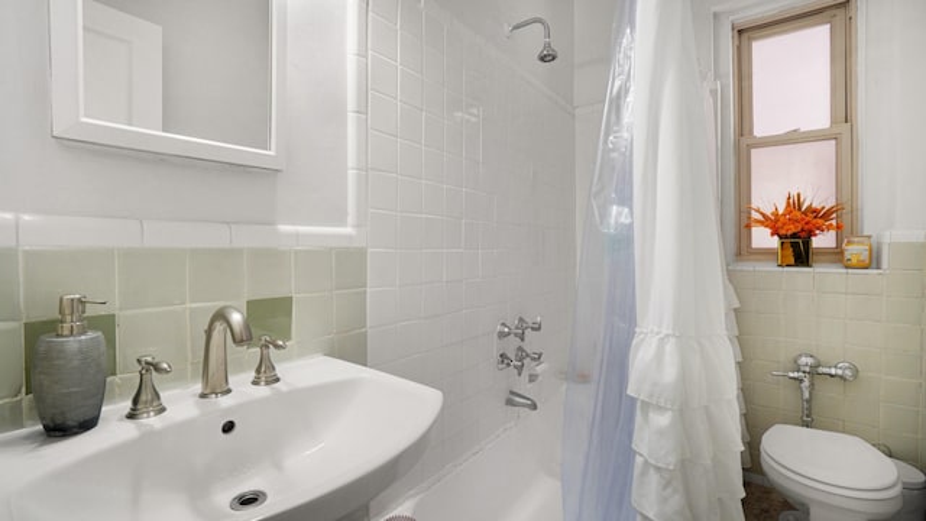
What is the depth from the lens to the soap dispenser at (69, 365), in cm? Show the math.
Opposite edges: (70, 294), (70, 436)
True size parallel to the image plane: about 19.3 cm
Size in pixels = 436 - 294 = 142 px
Focal length: about 400 px
Distance = focal length * true size / size in pixels = 400 * 19.3 / 142 = 54.4 cm
